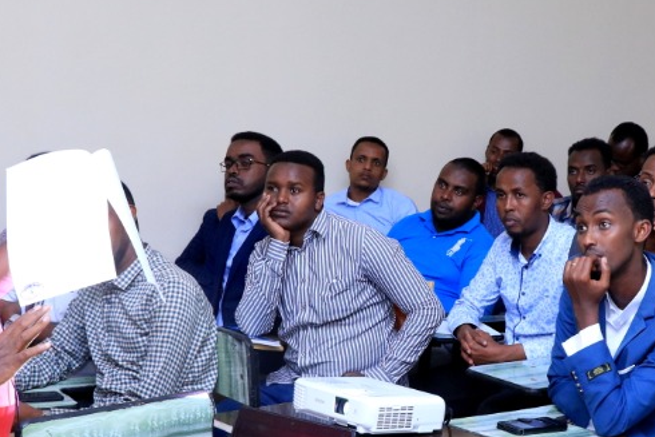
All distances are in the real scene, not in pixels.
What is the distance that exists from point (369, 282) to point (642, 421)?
1.49 metres

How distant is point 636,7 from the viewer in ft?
26.8

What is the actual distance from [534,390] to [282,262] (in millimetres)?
1315

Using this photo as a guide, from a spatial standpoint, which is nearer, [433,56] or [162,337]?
[162,337]

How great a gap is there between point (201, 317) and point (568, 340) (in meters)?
1.25

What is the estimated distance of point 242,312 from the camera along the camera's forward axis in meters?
4.64

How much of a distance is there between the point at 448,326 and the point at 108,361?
1620mm

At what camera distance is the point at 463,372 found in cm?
480

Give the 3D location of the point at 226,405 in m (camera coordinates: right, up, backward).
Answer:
(-0.30, -0.56, -3.52)

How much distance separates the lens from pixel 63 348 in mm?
4158

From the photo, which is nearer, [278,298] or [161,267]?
[161,267]

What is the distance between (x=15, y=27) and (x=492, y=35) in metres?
2.97

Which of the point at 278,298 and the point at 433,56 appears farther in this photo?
the point at 433,56

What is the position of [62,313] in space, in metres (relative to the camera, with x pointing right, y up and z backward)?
(-0.99, -0.36, -4.44)

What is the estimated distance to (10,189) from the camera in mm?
2157

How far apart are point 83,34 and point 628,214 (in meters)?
3.68

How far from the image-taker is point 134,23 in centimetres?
627

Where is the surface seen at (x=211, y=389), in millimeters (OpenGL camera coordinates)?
(-383, -567, -3904)

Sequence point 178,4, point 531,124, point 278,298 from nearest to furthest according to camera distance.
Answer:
point 278,298
point 178,4
point 531,124

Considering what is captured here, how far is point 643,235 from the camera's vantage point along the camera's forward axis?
327 centimetres

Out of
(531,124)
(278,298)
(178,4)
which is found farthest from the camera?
(531,124)

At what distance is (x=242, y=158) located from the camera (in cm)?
607

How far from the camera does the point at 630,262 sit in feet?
10.6
